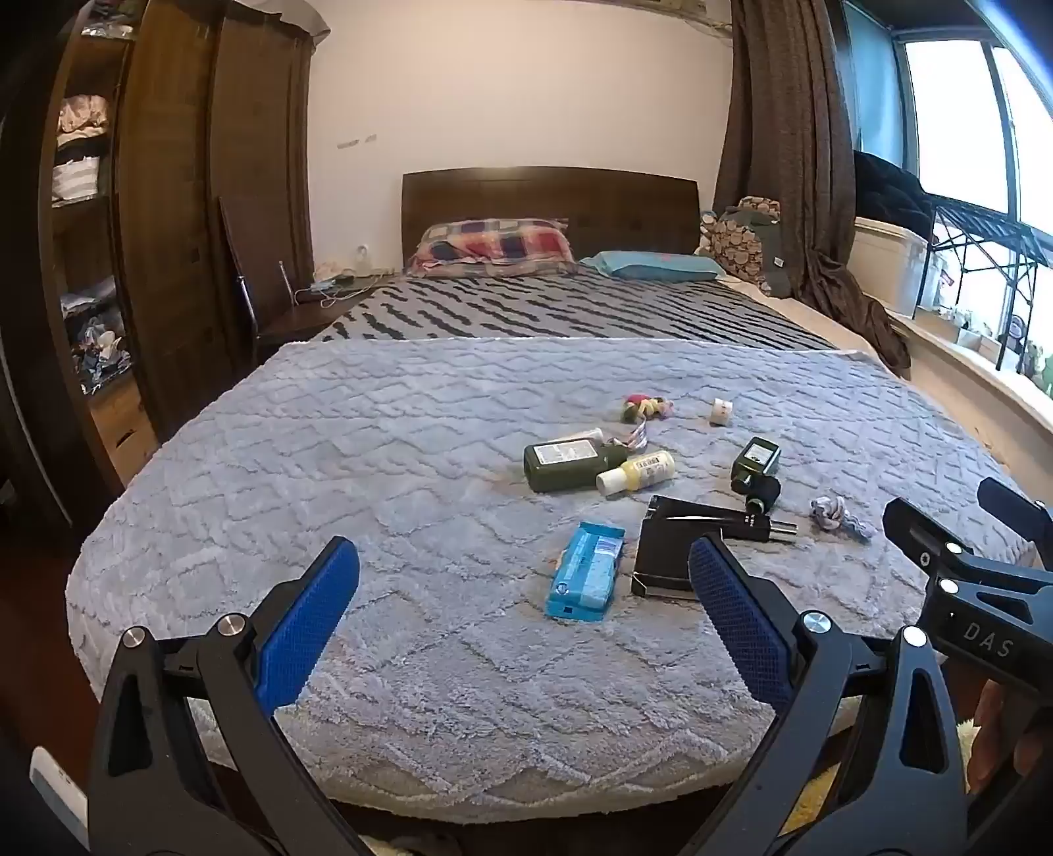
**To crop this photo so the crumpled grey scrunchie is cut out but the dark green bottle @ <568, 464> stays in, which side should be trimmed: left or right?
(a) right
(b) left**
(a) right

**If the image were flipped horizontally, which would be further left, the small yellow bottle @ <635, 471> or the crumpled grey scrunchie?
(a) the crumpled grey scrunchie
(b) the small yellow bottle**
(a) the crumpled grey scrunchie

